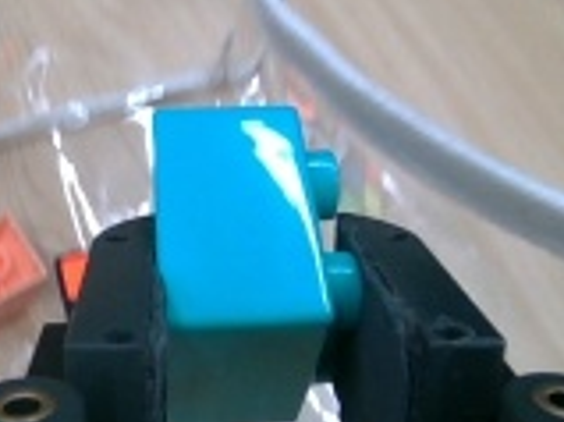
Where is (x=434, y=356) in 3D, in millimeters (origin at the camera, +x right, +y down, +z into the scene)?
(14, 14, 74)

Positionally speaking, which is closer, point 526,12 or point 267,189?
point 267,189

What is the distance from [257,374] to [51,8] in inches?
12.68

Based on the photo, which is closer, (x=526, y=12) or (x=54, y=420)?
(x=54, y=420)

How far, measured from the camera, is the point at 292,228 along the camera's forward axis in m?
0.093

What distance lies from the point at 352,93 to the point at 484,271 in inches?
9.33

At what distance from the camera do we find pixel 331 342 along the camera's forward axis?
0.309 ft

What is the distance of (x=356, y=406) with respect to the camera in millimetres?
91

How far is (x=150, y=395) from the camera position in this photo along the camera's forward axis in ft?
0.235

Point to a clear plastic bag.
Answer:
(501, 200)

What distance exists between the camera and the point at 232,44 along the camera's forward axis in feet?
1.238

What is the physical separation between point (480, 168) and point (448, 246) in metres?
0.235

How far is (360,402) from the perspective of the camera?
90 mm

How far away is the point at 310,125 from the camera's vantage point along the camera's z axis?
368 millimetres

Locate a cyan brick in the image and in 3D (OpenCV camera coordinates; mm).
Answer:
(232, 239), at (-6, 3, 91)

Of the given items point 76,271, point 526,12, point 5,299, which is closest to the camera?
point 76,271

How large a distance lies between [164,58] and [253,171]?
285mm

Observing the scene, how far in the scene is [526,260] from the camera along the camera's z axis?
35.8 cm

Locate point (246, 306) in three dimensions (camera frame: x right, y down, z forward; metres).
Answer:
(-0.004, 0.011, 0.086)
